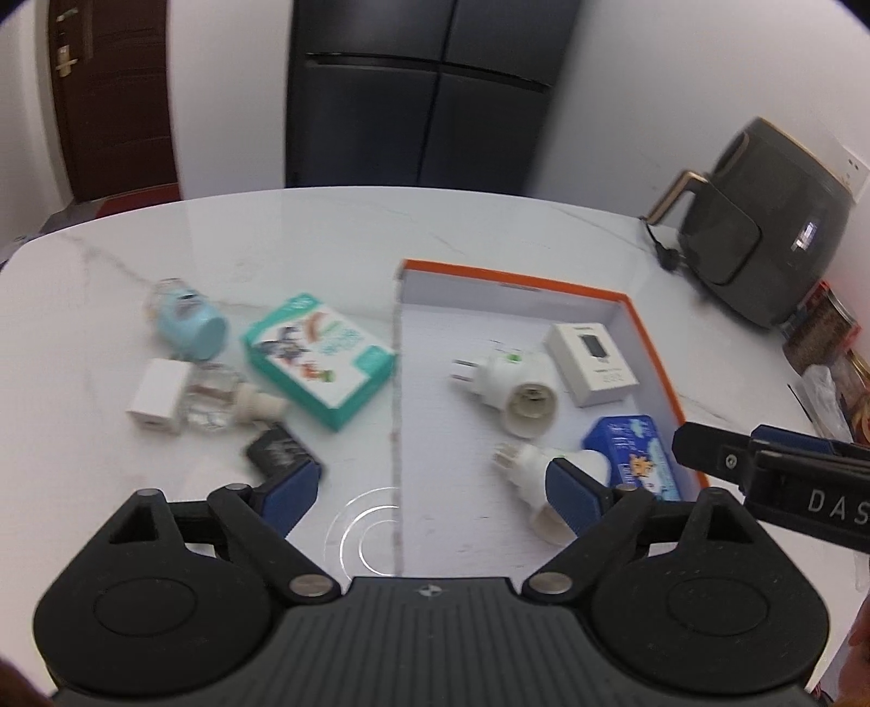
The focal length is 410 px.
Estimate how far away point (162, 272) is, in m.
0.348
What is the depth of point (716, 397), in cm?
38.4
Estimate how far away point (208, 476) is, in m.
0.212
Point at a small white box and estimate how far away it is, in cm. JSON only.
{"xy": [596, 374], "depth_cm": 32.4}
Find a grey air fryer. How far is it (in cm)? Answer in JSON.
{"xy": [762, 227], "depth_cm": 39.8}
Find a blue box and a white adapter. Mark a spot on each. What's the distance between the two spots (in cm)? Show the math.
Blue box: pixel (629, 440), depth ≈ 27.8 cm
White adapter: pixel (517, 384), depth ≈ 27.5 cm
Gap across the image ≈ 10.0 cm
Depth gap = 27.8 - 27.5 = 0.3 cm
Straight-line distance = sqrt(gap across the image^2 + depth gap^2) = sqrt(10.0^2 + 0.3^2) = 10.0 cm
